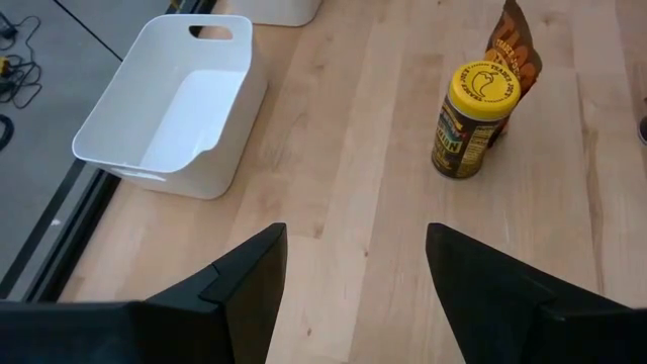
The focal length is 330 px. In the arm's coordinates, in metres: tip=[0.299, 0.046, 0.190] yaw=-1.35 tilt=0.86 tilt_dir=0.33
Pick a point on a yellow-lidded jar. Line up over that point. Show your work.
Yellow-lidded jar: pixel (481, 99)
Where the gripper would land: (370, 318)
Error right in the image ≈ 0.089 m
Error up in the image ≈ 0.129 m
Image right, in the arm's axes = (cos(yaw), sin(yaw)) = (cos(-1.35), sin(-1.35)) = (0.219, -0.976)
Image up, in the arm's axes = (-sin(yaw), cos(yaw)) = (0.976, 0.219)
Move = error right × image right + error up × image up = 0.089 × (0.219, -0.976) + 0.129 × (0.976, 0.219) = (0.145, -0.059) m
Target = tip + move = (0.299, 0.046) + (0.145, -0.059) = (0.444, -0.013) m
Distance to move = √(0.145² + (-0.059)²) = 0.157 m
Lined up already (within 0.02 m)? 0.157 ≥ 0.02, so no
